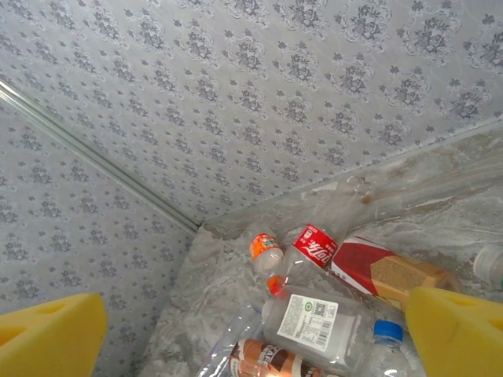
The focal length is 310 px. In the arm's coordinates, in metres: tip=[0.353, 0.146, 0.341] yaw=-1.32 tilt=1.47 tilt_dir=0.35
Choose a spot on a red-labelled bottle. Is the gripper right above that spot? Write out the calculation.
Red-labelled bottle: at (314, 244)
Where the gripper would land: below the picture
Gap right in the picture ≈ -0.100 m
Gap up in the picture ≈ 0.295 m
Picture right, in the arm's axes = (cos(yaw), sin(yaw)) = (cos(-1.32), sin(-1.32)) = (0.248, -0.969)
Picture up, in the arm's axes = (-sin(yaw), cos(yaw)) = (0.969, 0.248)
Move = gap right * picture right + gap up * picture up = -0.100 * (0.248, -0.969) + 0.295 * (0.969, 0.248) = (0.261, 0.170) m
Target = tip + move = (0.353, 0.146) + (0.261, 0.170) = (0.614, 0.316) m
Distance to move = sqrt(0.261^2 + 0.170^2) = 0.311 m
Lined up (within 0.02 m)? 0.311 >= 0.02, so no
